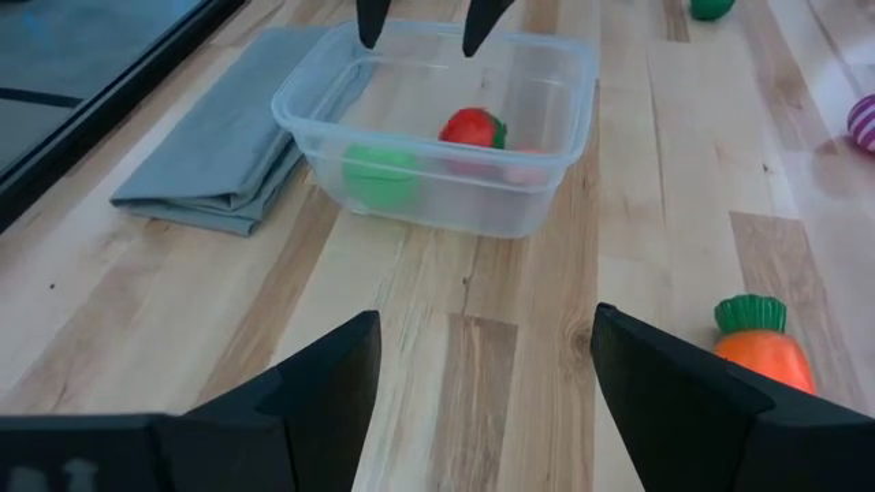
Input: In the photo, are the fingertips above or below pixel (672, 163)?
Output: The fingertips appear below pixel (672, 163) in the photo.
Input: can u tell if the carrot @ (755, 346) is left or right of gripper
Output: With respect to the fingers, the carrot @ (755, 346) is located on the right.
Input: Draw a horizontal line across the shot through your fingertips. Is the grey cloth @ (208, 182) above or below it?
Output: In the shot, the grey cloth @ (208, 182) is above the fingertips.
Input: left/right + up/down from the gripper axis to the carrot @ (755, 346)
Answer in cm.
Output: In the tool frame, pointing the fingers straight at the carrot @ (755, 346) calls for a shift of 13.9 centimeters right and 5.8 centimeters down.
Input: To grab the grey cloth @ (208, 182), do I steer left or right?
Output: Relative to my fingers, the grey cloth @ (208, 182) is on my left.
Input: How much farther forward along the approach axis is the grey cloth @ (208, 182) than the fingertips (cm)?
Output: The approach depth from the fingertips to the grey cloth @ (208, 182) is about 20.0 centimeters.
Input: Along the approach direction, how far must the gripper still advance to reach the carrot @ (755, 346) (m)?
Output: The approach-axis offset between the TCP and the carrot @ (755, 346) is 0.085 meters.
